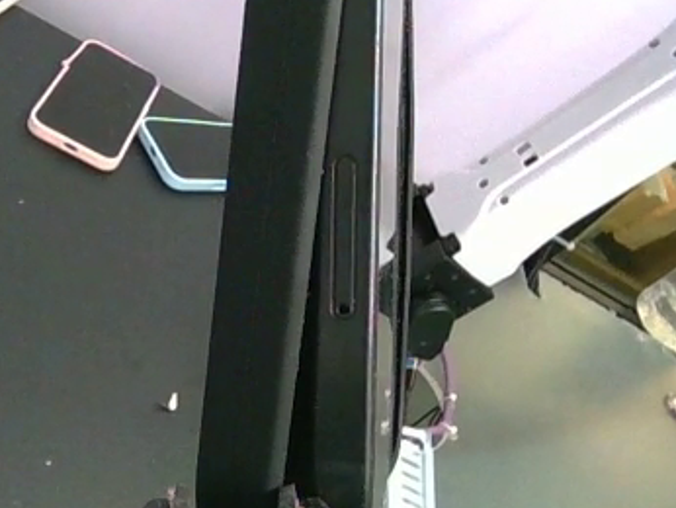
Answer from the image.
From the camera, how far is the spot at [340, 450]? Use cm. approximately 11 cm
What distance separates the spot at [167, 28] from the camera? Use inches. approximately 29 in
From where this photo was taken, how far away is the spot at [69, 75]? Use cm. approximately 61 cm
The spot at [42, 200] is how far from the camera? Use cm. approximately 52 cm
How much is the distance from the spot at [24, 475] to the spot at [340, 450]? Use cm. approximately 33 cm
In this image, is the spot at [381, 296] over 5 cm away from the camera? yes
